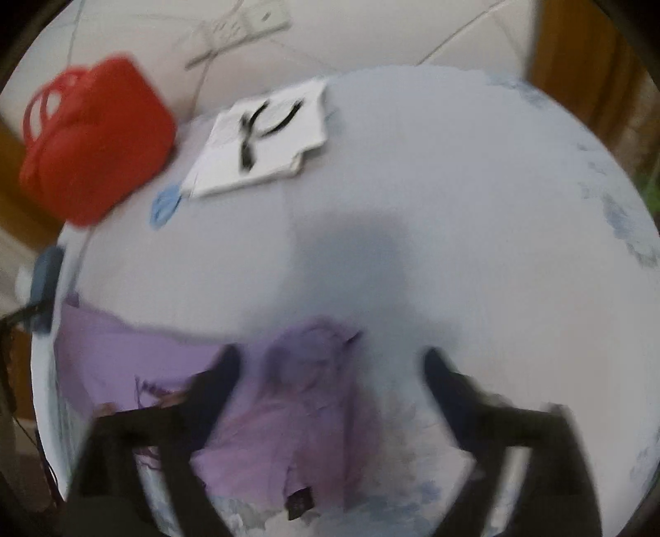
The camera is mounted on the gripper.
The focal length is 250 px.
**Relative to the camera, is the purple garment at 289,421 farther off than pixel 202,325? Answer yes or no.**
No

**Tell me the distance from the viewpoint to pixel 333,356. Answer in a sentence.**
Pixel 333,356 sits 6.5 inches from the camera.

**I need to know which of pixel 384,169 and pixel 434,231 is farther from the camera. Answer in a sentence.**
As for pixel 384,169 and pixel 434,231, the farther away is pixel 384,169.

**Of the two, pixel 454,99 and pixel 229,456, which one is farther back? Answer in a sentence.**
Of pixel 454,99 and pixel 229,456, the more distant from the viewpoint is pixel 454,99.

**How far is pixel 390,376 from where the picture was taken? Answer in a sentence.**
The depth of pixel 390,376 is 6.1 inches.

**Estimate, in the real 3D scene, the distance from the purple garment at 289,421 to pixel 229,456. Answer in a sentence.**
The distance separating the purple garment at 289,421 and pixel 229,456 is roughly 2.6 inches.

